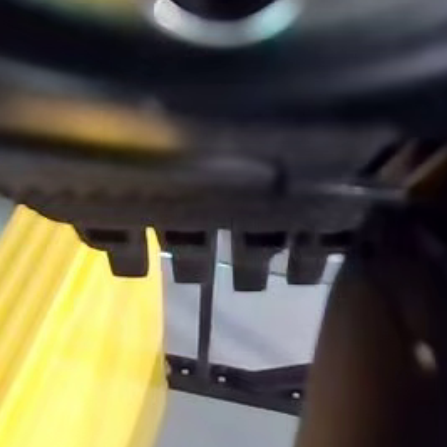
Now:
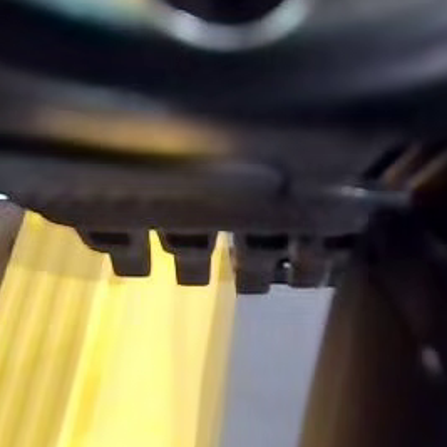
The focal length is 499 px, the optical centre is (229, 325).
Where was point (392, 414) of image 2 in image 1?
on the gripper
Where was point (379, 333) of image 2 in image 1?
on the gripper
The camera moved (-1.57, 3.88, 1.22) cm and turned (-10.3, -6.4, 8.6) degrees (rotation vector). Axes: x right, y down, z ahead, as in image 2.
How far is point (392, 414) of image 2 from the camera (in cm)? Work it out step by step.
Same point in image 1: it moves with the camera, so can't triangulate
Estimated depth ≈ 5.2 cm
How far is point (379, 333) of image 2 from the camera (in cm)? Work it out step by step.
Same point in image 1: it moves with the camera, so can't triangulate
Estimated depth ≈ 5.5 cm
